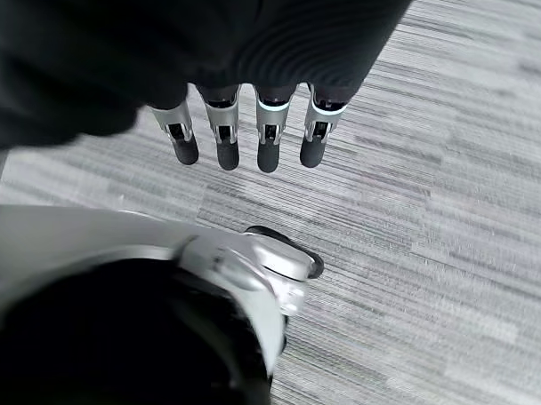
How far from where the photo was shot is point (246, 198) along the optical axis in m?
0.623

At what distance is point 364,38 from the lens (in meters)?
0.070

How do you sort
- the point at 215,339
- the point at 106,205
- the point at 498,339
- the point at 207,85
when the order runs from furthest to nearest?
the point at 106,205 > the point at 498,339 > the point at 215,339 > the point at 207,85

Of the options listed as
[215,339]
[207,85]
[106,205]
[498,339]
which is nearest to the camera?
[207,85]

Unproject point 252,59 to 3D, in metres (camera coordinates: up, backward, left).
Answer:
(0.036, -0.073, 0.005)

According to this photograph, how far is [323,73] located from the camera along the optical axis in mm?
83

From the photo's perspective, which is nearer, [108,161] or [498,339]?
[498,339]

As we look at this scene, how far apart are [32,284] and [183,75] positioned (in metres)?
0.118

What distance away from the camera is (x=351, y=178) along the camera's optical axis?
606 mm

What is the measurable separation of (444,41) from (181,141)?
0.682 metres

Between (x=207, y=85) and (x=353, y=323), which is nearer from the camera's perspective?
(x=207, y=85)

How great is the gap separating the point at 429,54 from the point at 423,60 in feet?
0.053

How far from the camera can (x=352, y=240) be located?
595mm

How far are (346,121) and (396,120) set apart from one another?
9.9 centimetres

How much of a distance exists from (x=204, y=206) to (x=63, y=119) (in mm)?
563

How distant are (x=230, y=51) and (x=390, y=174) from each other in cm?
59.2

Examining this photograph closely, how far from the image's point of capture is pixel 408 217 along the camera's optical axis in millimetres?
590

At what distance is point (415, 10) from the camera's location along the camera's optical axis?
2.049 ft

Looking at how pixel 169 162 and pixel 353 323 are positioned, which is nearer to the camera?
pixel 353 323

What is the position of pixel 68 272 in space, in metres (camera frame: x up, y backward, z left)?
(-0.034, -0.130, 0.098)

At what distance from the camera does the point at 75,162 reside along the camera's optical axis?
26.71 inches

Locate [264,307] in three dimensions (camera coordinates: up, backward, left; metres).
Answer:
(-0.085, -0.222, 0.005)

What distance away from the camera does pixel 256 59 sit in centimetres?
7.3
